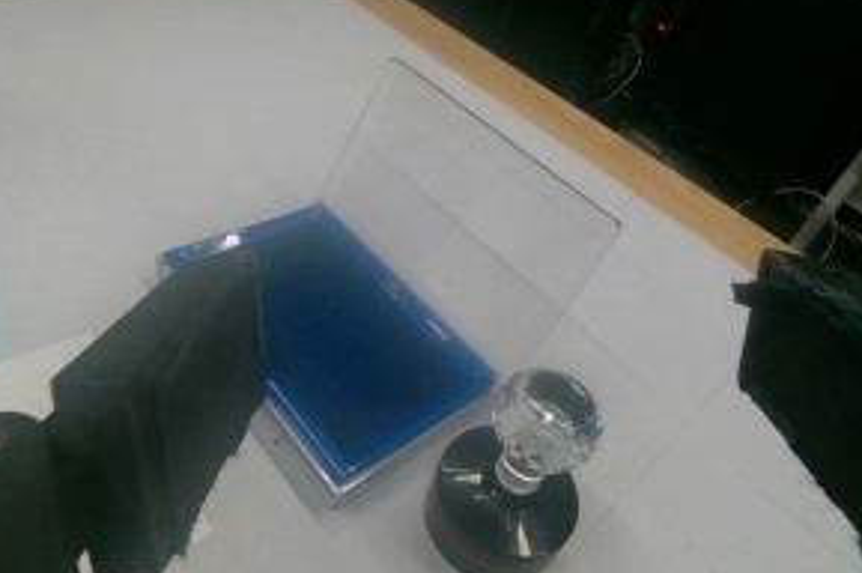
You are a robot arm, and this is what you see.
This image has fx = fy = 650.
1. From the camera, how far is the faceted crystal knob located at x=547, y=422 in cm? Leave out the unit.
19.4
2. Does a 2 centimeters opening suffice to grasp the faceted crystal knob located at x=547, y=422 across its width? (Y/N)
N
